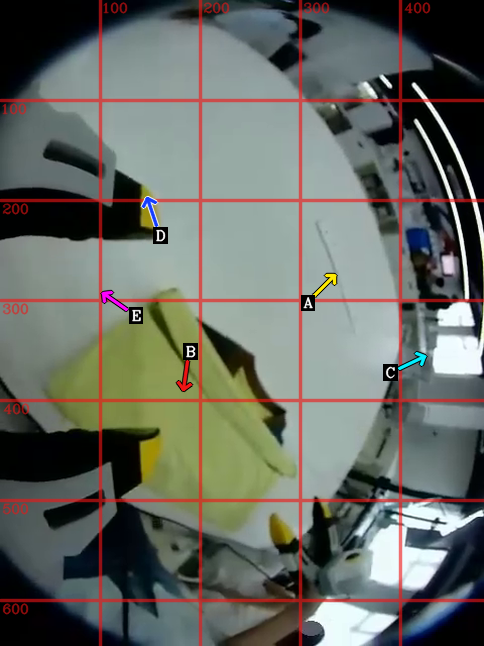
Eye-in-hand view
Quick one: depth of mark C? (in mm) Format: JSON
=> {"result_mm": 1642}
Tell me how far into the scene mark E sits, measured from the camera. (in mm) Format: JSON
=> {"result_mm": 174}
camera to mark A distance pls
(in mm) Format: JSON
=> {"result_mm": 449}
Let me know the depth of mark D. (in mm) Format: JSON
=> {"result_mm": 86}
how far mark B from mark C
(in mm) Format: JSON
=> {"result_mm": 2380}
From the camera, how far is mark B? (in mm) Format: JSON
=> {"result_mm": 223}
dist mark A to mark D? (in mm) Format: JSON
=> {"result_mm": 445}
